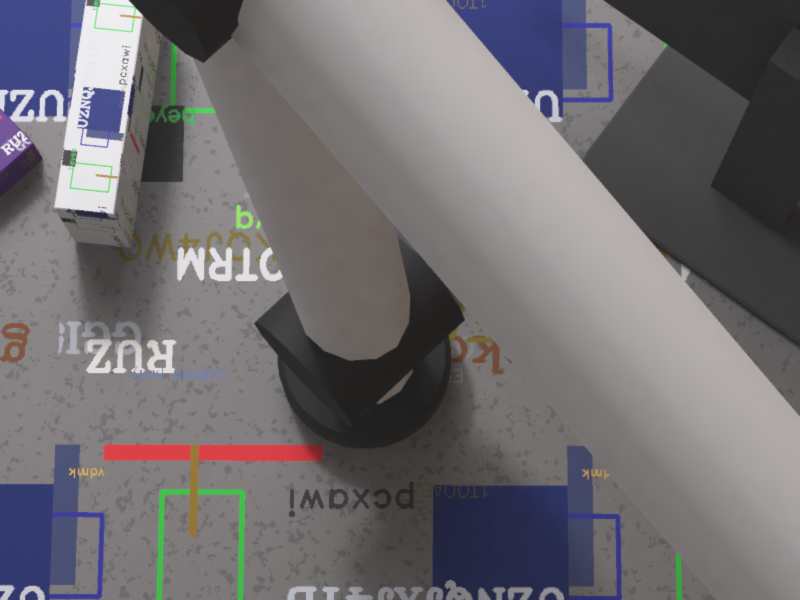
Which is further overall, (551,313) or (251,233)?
(251,233)

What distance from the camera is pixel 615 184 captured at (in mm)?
1545

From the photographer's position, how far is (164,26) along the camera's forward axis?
0.821 m

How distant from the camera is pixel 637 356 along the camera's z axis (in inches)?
31.24

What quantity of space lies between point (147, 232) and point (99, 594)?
0.250 m

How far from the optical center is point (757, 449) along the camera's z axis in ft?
2.625

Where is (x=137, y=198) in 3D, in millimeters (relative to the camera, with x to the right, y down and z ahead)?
(-181, -70, 1553)

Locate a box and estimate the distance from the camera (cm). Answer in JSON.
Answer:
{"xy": [108, 123], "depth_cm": 147.4}

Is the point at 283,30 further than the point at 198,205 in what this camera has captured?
No

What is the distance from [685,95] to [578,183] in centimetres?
77.8

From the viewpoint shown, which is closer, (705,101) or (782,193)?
(782,193)

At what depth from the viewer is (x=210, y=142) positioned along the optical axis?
5.135 ft

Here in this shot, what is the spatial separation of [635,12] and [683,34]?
0.128 feet

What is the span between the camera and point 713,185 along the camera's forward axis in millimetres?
1539

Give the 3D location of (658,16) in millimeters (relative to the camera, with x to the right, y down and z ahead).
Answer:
(162, -178, 1414)

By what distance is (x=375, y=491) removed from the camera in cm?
151.1

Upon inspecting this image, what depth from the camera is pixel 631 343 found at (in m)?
0.793

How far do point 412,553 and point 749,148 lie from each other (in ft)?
1.143
